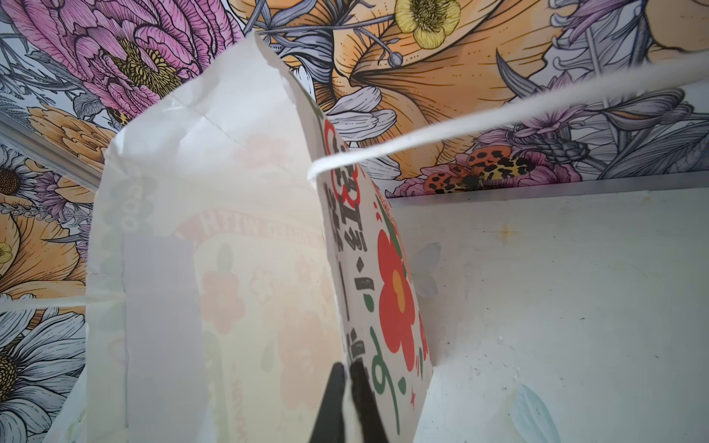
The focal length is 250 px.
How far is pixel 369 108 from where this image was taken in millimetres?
323

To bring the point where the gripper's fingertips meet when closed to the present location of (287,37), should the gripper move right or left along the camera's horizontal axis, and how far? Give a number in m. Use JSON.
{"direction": "left", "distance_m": 0.065}

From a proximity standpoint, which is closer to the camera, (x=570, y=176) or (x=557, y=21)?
(x=557, y=21)

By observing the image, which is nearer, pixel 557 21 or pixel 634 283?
pixel 557 21

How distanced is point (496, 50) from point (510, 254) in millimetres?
224

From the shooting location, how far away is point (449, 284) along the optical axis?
344mm

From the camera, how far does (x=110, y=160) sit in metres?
0.162

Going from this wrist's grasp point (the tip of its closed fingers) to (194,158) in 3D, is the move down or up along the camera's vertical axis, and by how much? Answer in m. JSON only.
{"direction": "up", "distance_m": 0.098}

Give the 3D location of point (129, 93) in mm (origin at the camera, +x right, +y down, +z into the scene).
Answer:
(-343, -211, 392)

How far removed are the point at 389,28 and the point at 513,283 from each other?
308 mm

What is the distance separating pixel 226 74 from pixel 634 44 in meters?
0.334

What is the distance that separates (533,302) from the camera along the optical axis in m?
0.296

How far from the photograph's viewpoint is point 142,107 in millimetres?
413

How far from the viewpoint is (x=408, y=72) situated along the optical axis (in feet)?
0.901

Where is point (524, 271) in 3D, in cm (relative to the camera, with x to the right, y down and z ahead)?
(22.5, 4.4, 31.4)

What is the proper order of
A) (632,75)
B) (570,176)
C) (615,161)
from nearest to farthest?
(632,75) < (615,161) < (570,176)

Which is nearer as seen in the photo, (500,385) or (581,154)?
(500,385)

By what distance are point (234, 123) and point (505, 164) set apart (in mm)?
363

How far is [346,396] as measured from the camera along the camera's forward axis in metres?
0.071

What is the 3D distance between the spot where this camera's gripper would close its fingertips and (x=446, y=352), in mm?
263

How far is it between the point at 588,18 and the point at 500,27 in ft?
0.215

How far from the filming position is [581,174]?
0.345m

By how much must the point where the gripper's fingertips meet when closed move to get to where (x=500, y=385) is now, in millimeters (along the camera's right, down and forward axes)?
(171, 106, 180)

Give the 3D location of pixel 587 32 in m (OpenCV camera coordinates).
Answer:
(0.209, -0.165, 0.216)

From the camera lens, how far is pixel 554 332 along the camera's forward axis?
275 mm

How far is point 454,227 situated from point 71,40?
1.931 ft

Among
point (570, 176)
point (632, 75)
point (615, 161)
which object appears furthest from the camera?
point (570, 176)
